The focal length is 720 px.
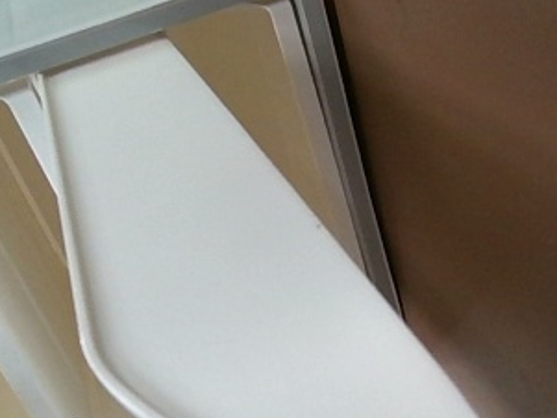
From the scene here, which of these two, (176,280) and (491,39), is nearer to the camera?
(176,280)

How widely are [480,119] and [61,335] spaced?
0.36 metres

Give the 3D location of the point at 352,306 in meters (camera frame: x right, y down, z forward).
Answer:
(0.018, 0.024, 0.173)

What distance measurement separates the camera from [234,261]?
0.642ft

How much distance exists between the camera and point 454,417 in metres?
0.14

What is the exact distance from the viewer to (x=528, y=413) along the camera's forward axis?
0.33m

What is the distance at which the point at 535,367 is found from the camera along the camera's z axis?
12.06 inches

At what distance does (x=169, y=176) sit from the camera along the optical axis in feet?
0.79

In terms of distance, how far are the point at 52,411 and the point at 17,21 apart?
21.5 centimetres

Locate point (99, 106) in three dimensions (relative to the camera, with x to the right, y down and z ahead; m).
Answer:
(-0.070, -0.040, 0.300)

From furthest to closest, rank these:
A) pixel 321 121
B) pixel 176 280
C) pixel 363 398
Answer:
pixel 321 121, pixel 176 280, pixel 363 398

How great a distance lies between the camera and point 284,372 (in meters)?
0.16

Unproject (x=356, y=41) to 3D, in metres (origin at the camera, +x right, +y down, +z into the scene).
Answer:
(0.040, -0.085, 0.367)

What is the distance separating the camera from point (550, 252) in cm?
25.8

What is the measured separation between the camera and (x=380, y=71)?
0.35m

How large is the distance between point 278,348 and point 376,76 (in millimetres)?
223

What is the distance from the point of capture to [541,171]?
9.59 inches

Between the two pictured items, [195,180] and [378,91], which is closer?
[195,180]

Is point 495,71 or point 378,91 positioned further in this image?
point 378,91

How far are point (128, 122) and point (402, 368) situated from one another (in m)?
0.17

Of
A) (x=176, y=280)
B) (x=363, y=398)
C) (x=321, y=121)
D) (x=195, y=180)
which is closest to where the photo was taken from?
(x=363, y=398)

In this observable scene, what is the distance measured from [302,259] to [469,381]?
0.24 m
